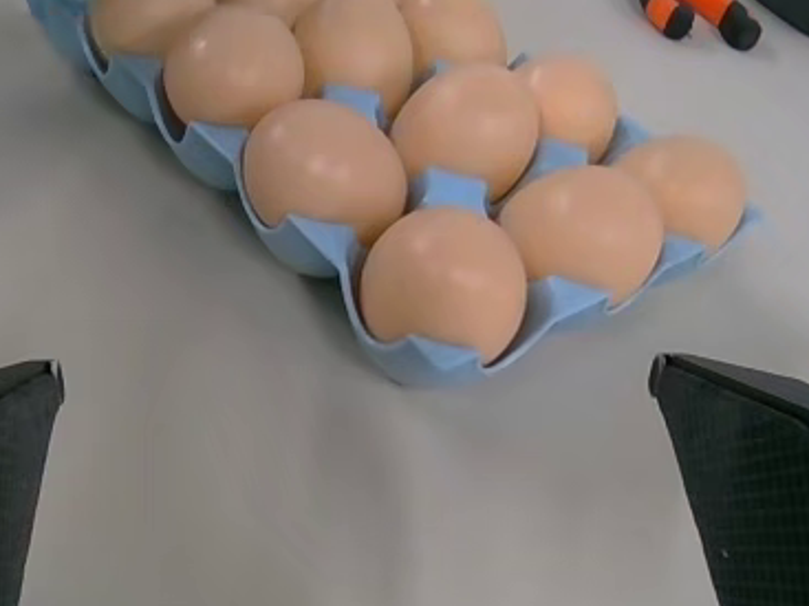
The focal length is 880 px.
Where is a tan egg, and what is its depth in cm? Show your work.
Location: (441, 276)
Edges: (364, 263), (524, 294)
Size in pixels = √((524 − 364)² + (294 − 263)²) = 163 px
Physical size ≈ 3.9 cm
Depth = focal length × physical size ÷ size in pixels = 880 × 3.9 ÷ 163 = 21.1 cm
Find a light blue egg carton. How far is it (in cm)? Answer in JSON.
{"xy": [318, 250], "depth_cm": 21.8}
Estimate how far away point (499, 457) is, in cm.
21.5
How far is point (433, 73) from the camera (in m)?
0.290
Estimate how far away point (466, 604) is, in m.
0.182
